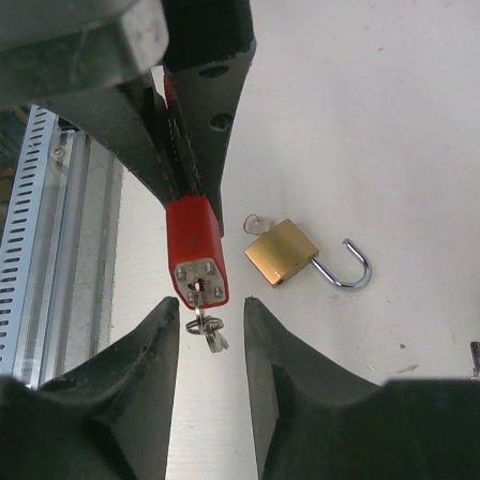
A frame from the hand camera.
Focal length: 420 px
Query: Which way, and how far, should the hand shift sideways to be centered on the small brass padlock at <282, 251>?
A: 55 mm to the right
B: 55 mm to the left
Result: A
